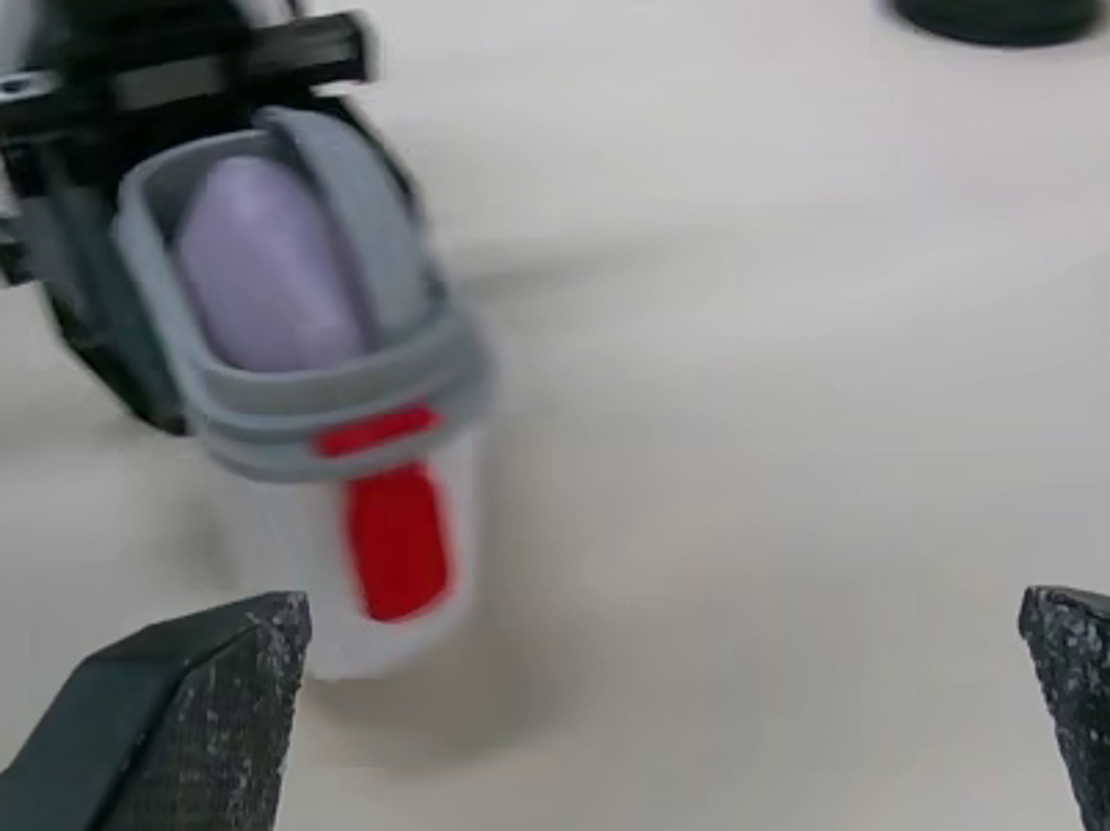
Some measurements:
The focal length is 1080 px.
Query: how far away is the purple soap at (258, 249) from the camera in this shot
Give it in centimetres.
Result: approximately 16 centimetres
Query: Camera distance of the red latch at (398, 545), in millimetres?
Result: approximately 167 millimetres
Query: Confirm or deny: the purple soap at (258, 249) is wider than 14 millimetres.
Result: yes
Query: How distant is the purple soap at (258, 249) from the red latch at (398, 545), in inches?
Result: approximately 2 inches
